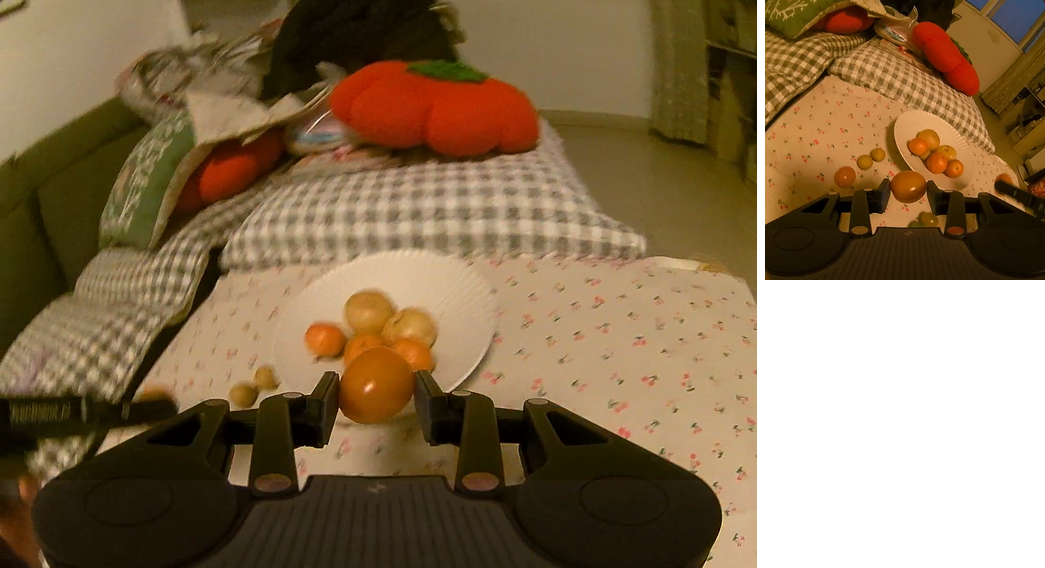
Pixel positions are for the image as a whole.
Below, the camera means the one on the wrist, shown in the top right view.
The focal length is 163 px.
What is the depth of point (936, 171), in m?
0.305
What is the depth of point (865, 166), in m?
0.261
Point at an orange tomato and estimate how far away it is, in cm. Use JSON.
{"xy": [908, 190], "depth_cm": 13.9}
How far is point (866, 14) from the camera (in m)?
0.414
